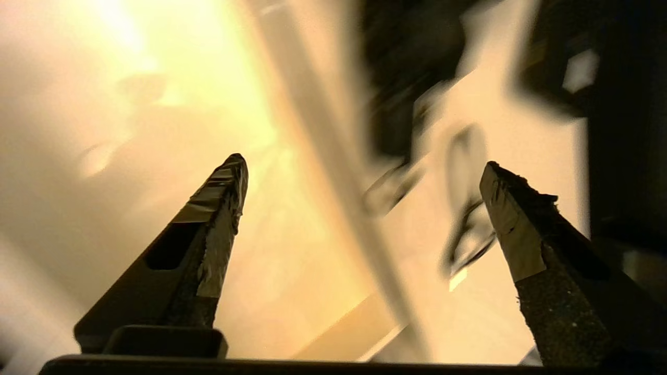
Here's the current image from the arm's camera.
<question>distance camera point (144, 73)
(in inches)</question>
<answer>10.3 inches</answer>
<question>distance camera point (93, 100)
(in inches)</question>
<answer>9.9 inches</answer>
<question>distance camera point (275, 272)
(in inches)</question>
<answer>14.6 inches</answer>
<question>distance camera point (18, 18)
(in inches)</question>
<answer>8.7 inches</answer>
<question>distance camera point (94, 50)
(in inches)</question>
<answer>9.6 inches</answer>
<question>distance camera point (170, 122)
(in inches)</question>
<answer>11.0 inches</answer>
